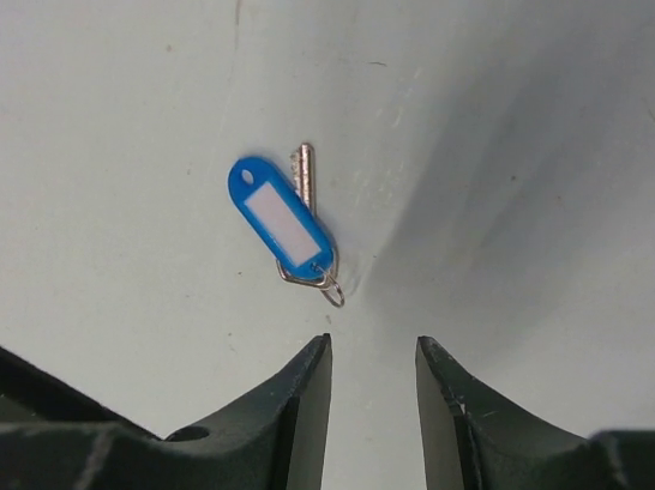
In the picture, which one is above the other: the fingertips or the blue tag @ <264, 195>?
the blue tag @ <264, 195>
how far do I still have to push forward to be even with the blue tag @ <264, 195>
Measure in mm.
49
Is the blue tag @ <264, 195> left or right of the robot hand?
left
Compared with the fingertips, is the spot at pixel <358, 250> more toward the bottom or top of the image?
top
